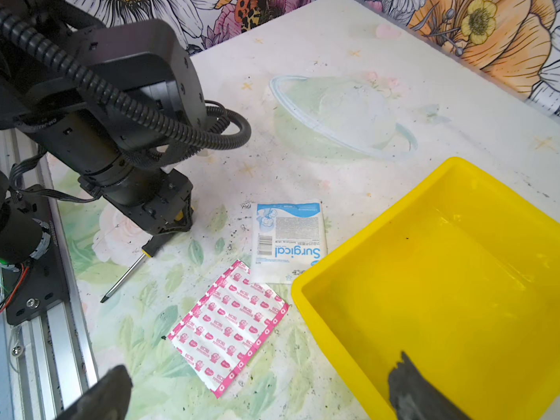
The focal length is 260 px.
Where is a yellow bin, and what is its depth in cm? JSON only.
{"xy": [466, 282], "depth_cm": 29.9}
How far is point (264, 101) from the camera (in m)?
0.470
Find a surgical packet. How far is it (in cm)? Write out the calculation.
Pixel: (287, 225)
Edges: (253, 244), (325, 240)
Size in pixels = sqrt((325 - 253)**2 + (244 - 240)**2) = 72 px
Actual size ~ 9.2 cm
Distance from the camera = focal length * actual size / size in pixels = 260 * 9.2 / 72 = 33.2 cm
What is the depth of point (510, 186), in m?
0.355
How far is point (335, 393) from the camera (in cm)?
26.7
